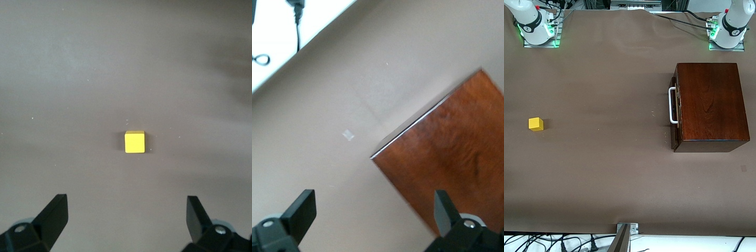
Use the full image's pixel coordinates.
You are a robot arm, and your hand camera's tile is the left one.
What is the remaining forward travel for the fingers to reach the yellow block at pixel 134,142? 14.1 in in the pointing direction.
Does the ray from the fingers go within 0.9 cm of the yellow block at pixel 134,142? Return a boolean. False
